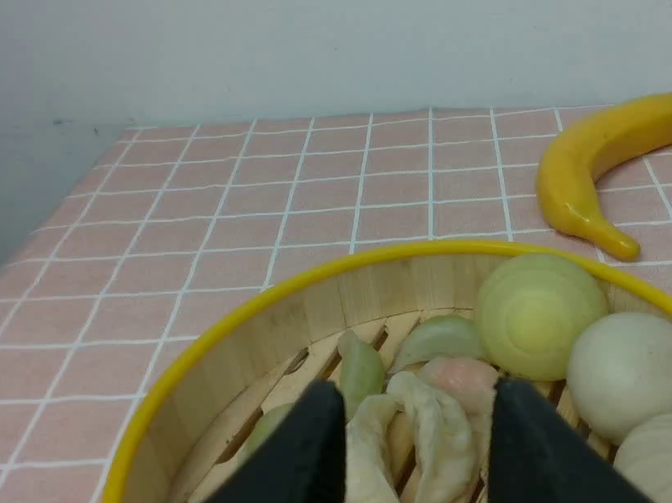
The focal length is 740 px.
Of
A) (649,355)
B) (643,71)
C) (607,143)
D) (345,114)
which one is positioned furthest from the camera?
(345,114)

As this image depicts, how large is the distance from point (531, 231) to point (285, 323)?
0.161 meters

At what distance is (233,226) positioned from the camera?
0.462 metres

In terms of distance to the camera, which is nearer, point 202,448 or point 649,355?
point 649,355

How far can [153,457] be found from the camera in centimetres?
28.2

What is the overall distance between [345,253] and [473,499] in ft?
0.618

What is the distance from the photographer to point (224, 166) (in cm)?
52.8

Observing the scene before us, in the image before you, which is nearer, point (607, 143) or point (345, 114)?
point (607, 143)

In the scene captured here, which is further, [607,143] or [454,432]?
[607,143]

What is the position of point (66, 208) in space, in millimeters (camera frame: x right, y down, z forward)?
(-177, -29, 509)

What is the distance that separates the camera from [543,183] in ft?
1.356

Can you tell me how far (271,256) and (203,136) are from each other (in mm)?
179

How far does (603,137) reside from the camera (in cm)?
43.6

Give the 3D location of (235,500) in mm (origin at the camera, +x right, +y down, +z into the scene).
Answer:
(-11, 27, 81)

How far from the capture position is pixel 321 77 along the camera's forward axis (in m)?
0.552

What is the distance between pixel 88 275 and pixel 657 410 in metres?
0.320

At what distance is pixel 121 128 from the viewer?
608mm

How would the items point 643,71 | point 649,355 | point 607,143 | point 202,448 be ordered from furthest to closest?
point 643,71 > point 607,143 > point 202,448 > point 649,355

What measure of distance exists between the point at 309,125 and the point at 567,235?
0.777 ft

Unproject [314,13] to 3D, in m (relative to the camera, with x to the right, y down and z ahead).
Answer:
(-0.015, -0.168, 0.522)

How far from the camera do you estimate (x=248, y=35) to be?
54.1 cm

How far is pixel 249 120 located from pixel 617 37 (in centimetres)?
28.0

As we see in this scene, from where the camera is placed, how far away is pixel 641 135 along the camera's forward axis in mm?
449
